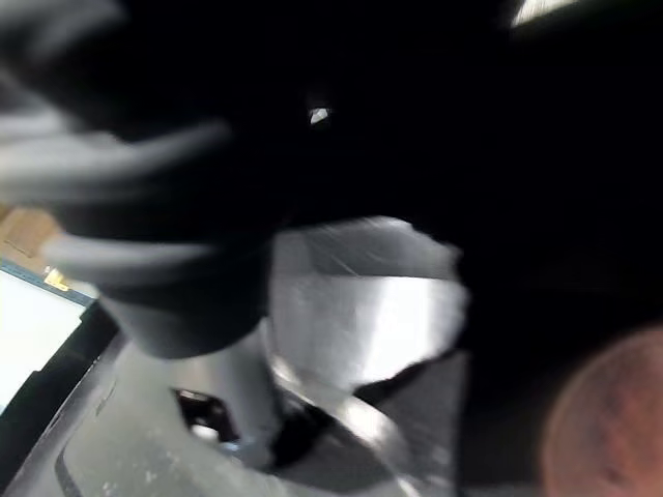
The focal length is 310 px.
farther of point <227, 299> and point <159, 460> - point <159, 460>
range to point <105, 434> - 6 in
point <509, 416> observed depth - 3 in
